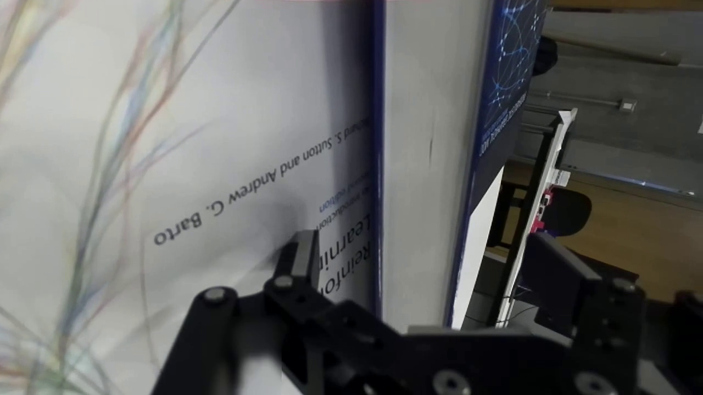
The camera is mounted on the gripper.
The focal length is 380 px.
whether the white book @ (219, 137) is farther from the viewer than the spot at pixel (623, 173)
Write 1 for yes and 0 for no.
0
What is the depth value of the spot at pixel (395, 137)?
13.5 centimetres
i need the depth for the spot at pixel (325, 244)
17.4 centimetres
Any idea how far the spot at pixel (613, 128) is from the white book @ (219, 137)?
346.9 centimetres
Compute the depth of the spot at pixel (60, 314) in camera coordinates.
8.6 centimetres
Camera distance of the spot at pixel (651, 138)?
274.8 centimetres
